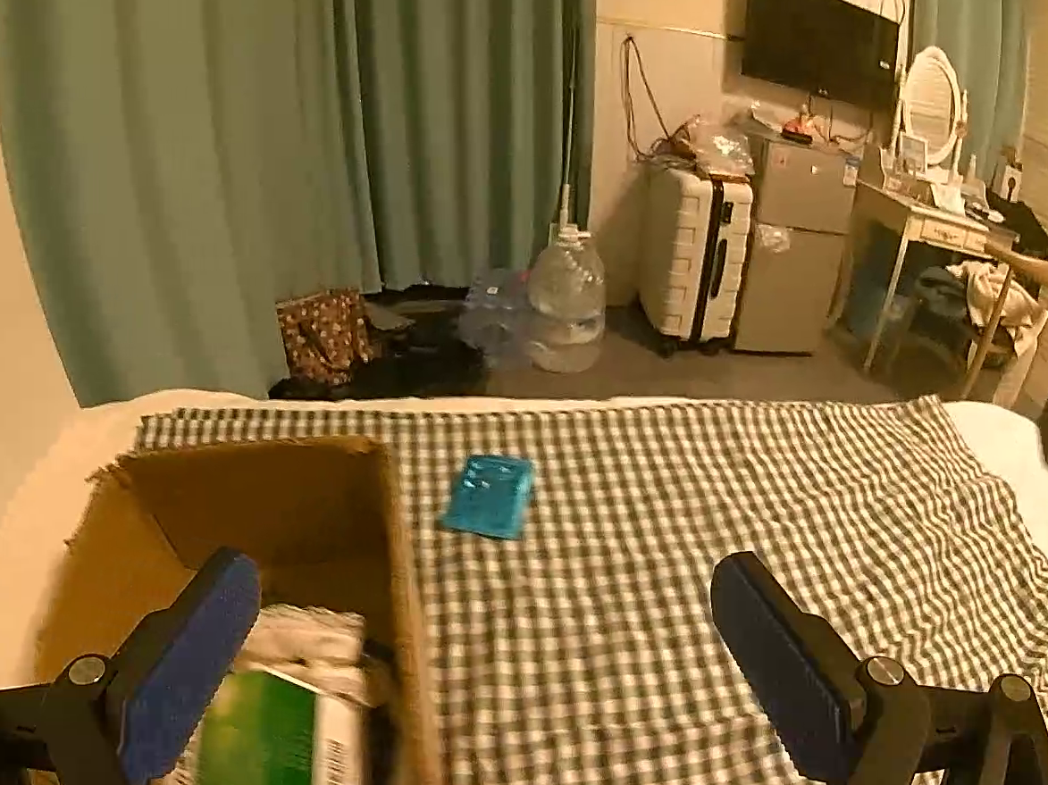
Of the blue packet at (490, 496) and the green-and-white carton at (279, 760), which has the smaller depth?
Should be the green-and-white carton.
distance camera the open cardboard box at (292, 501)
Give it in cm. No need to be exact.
Somewhere near 39cm.
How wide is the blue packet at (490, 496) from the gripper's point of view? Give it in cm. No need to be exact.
Something like 8cm.
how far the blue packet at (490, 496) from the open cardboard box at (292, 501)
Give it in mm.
About 189mm apart.
